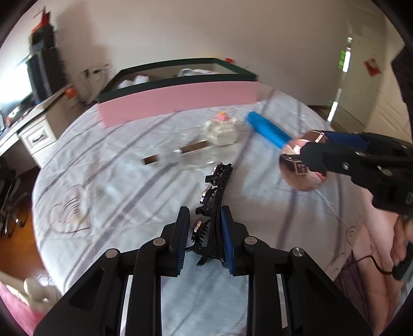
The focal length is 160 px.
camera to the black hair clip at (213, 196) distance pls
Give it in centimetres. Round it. 13
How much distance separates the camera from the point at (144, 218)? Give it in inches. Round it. 5
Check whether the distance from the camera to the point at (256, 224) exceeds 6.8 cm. Yes.
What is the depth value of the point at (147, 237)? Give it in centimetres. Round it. 11
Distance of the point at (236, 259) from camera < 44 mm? No.
